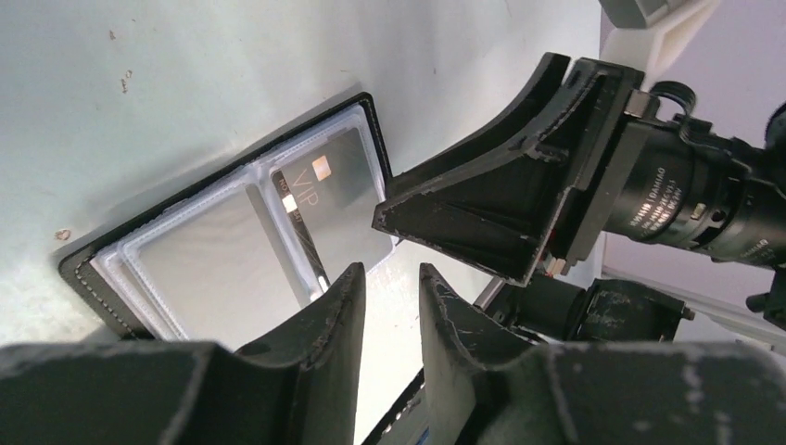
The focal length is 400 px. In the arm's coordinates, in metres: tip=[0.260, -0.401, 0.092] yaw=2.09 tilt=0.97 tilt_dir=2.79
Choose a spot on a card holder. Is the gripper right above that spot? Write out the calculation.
Card holder: at (82, 271)
Spot straight below the gripper: (286, 231)
Error right in the image ≈ -0.080 m
Error up in the image ≈ 0.004 m
Image right, in the arm's axes = (cos(yaw), sin(yaw)) = (cos(2.09), sin(2.09)) = (-0.496, 0.868)
Image up, in the arm's axes = (-sin(yaw), cos(yaw)) = (-0.868, -0.496)
Move = error right * image right + error up * image up = -0.080 * (-0.496, 0.868) + 0.004 * (-0.868, -0.496) = (0.036, -0.071) m
New position = tip + move = (0.260, -0.401) + (0.036, -0.071) = (0.296, -0.472) m
Distance to move = sqrt(0.036^2 + (-0.071)^2) = 0.080 m
Lined up (within 0.02 m)? 0.080 >= 0.02, so no
